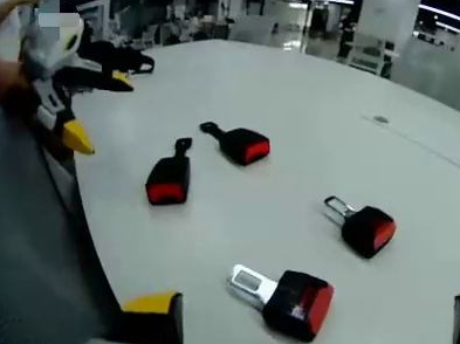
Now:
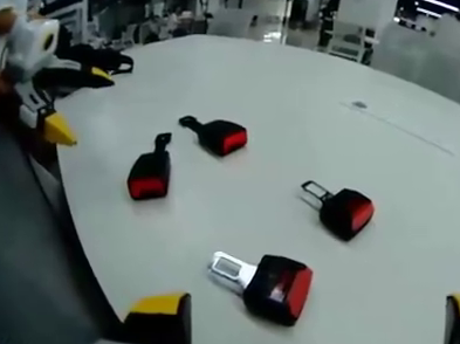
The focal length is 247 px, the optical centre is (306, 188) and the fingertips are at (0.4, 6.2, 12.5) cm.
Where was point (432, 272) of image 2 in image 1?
[447, 290]
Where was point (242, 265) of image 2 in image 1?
[263, 279]
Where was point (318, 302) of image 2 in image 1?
[339, 321]
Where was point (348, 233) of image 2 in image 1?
[369, 251]
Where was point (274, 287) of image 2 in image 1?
[296, 304]
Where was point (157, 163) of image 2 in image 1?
[177, 168]
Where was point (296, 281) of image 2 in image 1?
[317, 298]
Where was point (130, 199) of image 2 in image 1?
[148, 203]
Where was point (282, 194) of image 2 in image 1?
[303, 209]
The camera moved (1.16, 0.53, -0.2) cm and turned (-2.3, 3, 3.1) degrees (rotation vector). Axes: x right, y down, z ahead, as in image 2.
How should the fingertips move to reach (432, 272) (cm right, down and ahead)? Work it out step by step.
In image 1: (447, 290)
Lens distortion: too large to triangulate
Estimated depth ~ 23.3 cm
Right of the camera ~ 13.7 cm
Down from the camera ~ 9.1 cm
Offset = (right, down, depth) - fingertips = (13.7, 9.1, 23.3) - (0.4, 6.2, 12.5) = (13.3, 2.9, 10.8) cm
Is that point where the fingertips would close? no
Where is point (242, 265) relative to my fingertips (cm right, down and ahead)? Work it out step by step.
In image 1: (263, 279)
Lens distortion: too large to triangulate
Estimated depth ~ 20.6 cm
Right of the camera ~ -5.6 cm
Down from the camera ~ 6.7 cm
Offset = (right, down, depth) - fingertips = (-5.6, 6.7, 20.6) - (0.4, 6.2, 12.5) = (-6.0, 0.5, 8.1) cm
Is that point where the fingertips would close? no
